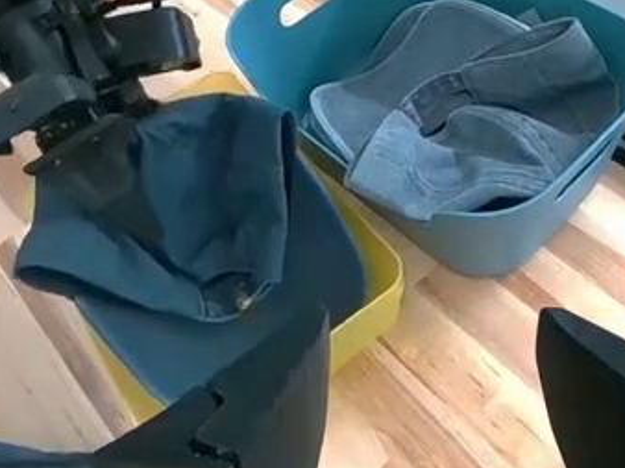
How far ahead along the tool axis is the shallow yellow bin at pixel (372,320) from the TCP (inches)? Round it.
10in

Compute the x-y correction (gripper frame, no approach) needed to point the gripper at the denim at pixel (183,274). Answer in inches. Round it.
left by 5in; down by 4in

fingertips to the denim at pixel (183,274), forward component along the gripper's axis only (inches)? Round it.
10in

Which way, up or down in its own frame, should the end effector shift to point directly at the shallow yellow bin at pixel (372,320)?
down

